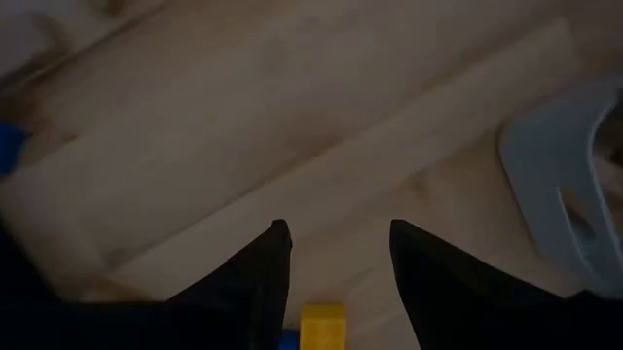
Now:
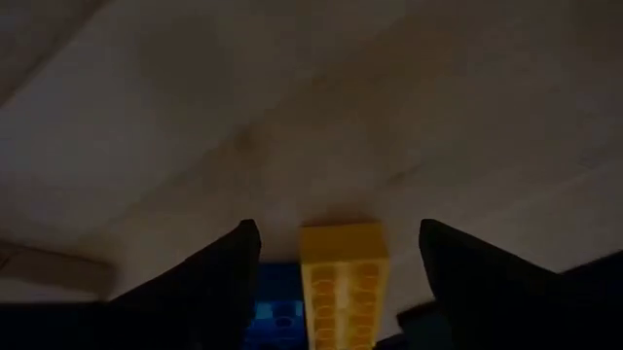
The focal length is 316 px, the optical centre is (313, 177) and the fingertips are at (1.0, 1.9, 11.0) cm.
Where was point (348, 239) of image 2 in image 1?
[328, 311]
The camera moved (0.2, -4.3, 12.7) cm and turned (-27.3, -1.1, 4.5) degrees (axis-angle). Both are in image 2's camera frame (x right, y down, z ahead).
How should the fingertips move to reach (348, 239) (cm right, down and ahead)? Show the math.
Same point in image 1: (328, 311)
Lens distortion: small
Without the rotation = (328, 311) rotated by (27.3, 1.1, -4.5) degrees = (337, 152)
Shift in y = 152 - 239 = -87 px
Pixels from centre = 152 - 177 = -25 px
Depth = (focal length * move down - pixels from centre * move ahead) / shift = (316 * (-4.3) - (-25) * 12.7) / (-87) = (-1358.8 - (-317.5)) / (-87) = -1041.3 / (-87) = 12.0 cm
Right of the camera = (x - centre x) * depth / focal length = (348 - 313) * 12.0 / 316 = 1.3 cm
Down from the camera = (y - centre y) * depth / focal length = (239 - 177) * 12.0 / 316 = 2.4 cm
Offset = (right, down, depth) - fingertips = (1.3, 2.4, 12.0) - (1.0, 1.9, 11.0) = (0.3, 0.5, 1.0) cm
Is that point where the fingertips would close? maybe
